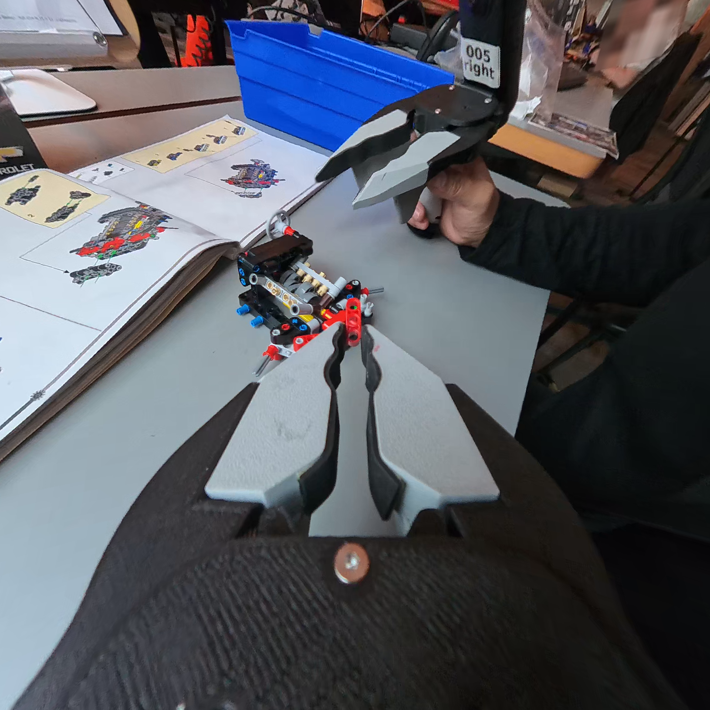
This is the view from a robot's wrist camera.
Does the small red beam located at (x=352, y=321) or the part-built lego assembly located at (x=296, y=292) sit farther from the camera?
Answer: part-built lego assembly
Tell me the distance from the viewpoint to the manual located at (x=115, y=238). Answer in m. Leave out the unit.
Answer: 0.226
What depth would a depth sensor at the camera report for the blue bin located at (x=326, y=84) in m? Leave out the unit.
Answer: 0.394
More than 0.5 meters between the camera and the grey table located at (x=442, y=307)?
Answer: no
